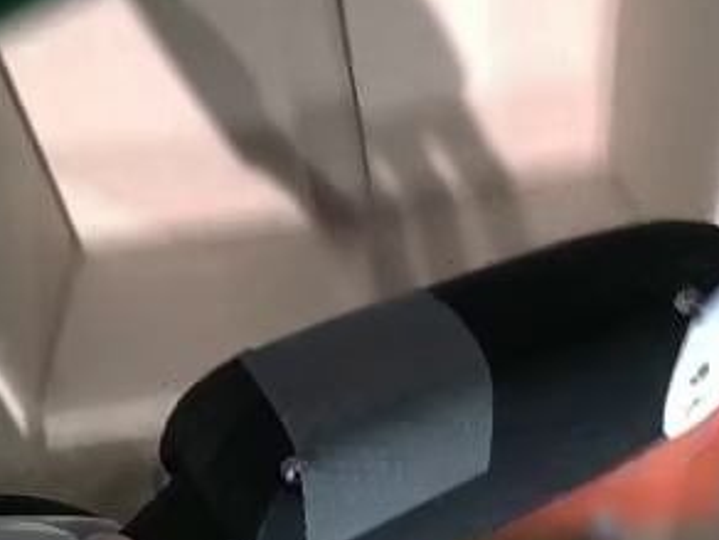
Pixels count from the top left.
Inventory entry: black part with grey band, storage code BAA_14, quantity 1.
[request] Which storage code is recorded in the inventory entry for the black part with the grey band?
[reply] BAA_14
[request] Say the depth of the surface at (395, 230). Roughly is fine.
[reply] It's roughly 378 millimetres from the lens.
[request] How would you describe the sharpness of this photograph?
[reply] The image is rather soft and somewhat blurry overall.
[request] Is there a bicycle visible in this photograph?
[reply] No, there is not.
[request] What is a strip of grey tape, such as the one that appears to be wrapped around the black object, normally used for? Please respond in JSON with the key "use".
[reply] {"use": "binding, covering or holding things together"}
